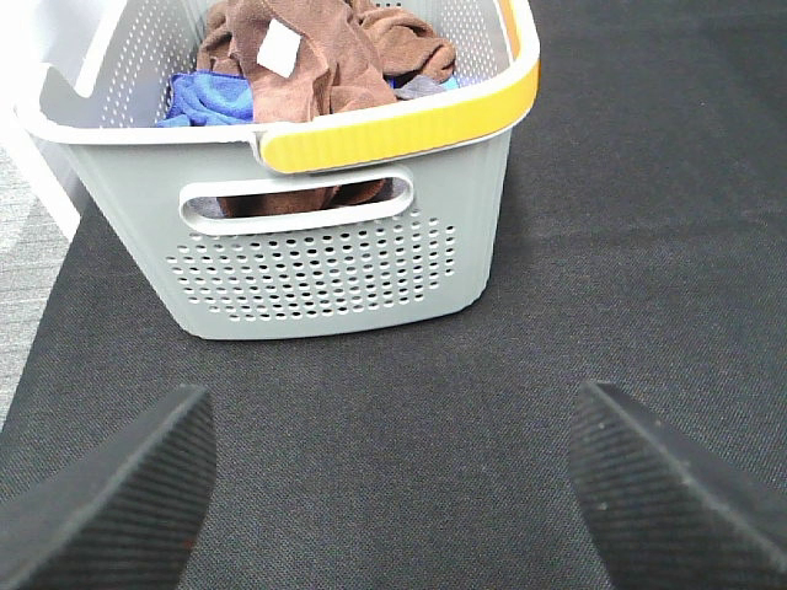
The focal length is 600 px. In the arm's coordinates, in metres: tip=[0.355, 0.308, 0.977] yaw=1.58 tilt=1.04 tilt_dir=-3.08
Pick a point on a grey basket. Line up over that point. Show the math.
Grey basket: at (344, 235)
Going straight down, the gripper lands: below the picture
Gap right in the picture ≈ -0.034 m
Gap up in the picture ≈ 0.179 m
Picture right, in the arm's axes = (cos(yaw), sin(yaw)) = (cos(1.58), sin(1.58)) = (-0.009, 1.000)
Picture up, in the arm's axes = (-sin(yaw), cos(yaw)) = (-1.000, -0.009)
Move = gap right × picture right + gap up × picture up = -0.034 × (-0.009, 1.000) + 0.179 × (-1.000, -0.009) = (-0.179, -0.036) m
New position = tip + move = (0.355, 0.308) + (-0.179, -0.036) = (0.176, 0.272) m
Distance to move = √((-0.179)² + (-0.036)²) = 0.183 m
Lined up before the move (within 0.02 m)? 0.183 ≥ 0.02, so no
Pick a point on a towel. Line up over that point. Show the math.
Towel: at (312, 57)
Going straight down, the gripper lands: below the picture
Gap right in the picture ≈ -0.067 m
Gap up in the picture ≈ 0.361 m
Picture right, in the arm's axes = (cos(yaw), sin(yaw)) = (cos(1.58), sin(1.58)) = (-0.009, 1.000)
Picture up, in the arm's axes = (-sin(yaw), cos(yaw)) = (-1.000, -0.009)
Move = gap right × picture right + gap up × picture up = -0.067 × (-0.009, 1.000) + 0.361 × (-1.000, -0.009) = (-0.360, -0.070) m
New position = tip + move = (0.355, 0.308) + (-0.360, -0.070) = (-0.005, 0.238) m
Distance to move = √((-0.360)² + (-0.070)²) = 0.367 m
Lined up before the move (within 0.02 m)? 0.367 ≥ 0.02, so no
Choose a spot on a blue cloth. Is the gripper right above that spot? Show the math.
Blue cloth: at (204, 96)
Going straight down, the gripper lands: below the picture
Gap right in the picture ≈ -0.158 m
Gap up in the picture ≈ 0.359 m
Picture right, in the arm's axes = (cos(yaw), sin(yaw)) = (cos(1.58), sin(1.58)) = (-0.009, 1.000)
Picture up, in the arm's axes = (-sin(yaw), cos(yaw)) = (-1.000, -0.009)
Move = gap right × picture right + gap up × picture up = -0.158 × (-0.009, 1.000) + 0.359 × (-1.000, -0.009) = (-0.358, -0.161) m
New position = tip + move = (0.355, 0.308) + (-0.358, -0.161) = (-0.003, 0.147) m
Distance to move = √((-0.358)² + (-0.161)²) = 0.393 m
Lined up (within 0.02 m)? 0.393 ≥ 0.02, so no
